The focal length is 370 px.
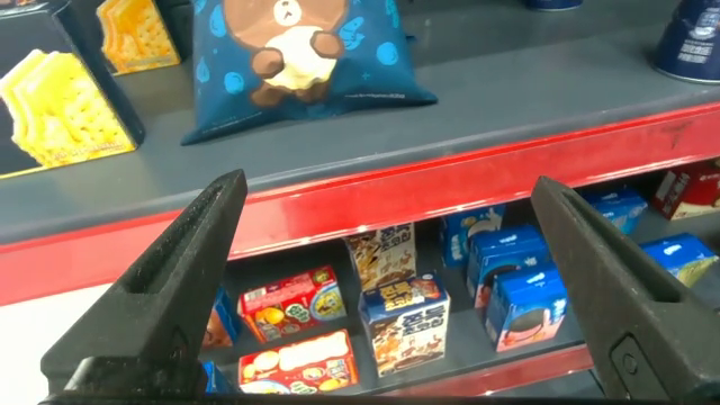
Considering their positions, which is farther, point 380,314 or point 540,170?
point 380,314

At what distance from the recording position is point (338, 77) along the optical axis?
0.865ft

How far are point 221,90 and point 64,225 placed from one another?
0.145m

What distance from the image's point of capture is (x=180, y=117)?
1.104ft

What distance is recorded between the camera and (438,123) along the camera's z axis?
0.285 m

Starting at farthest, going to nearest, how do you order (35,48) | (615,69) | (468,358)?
(468,358) > (615,69) > (35,48)

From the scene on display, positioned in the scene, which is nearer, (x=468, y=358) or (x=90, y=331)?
(x=90, y=331)

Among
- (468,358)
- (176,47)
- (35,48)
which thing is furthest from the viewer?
(468,358)

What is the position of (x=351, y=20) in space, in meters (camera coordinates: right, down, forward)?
(-0.004, -0.128, 0.251)

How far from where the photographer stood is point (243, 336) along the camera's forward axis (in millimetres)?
623

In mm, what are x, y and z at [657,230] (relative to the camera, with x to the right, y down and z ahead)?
(604, 45, 732)

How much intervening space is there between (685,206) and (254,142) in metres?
0.856

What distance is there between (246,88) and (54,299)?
21.0cm

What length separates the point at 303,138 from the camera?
0.942 feet

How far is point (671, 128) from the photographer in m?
0.282

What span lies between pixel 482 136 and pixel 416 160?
2.01 inches

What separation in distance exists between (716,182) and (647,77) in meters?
0.594

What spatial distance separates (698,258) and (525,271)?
0.243 meters

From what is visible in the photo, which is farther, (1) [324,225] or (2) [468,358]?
(2) [468,358]

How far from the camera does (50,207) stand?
267 mm

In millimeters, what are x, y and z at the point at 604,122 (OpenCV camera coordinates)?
(187, -65, 276)

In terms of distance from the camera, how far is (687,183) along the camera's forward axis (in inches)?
26.94

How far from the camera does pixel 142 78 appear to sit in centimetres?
41.6
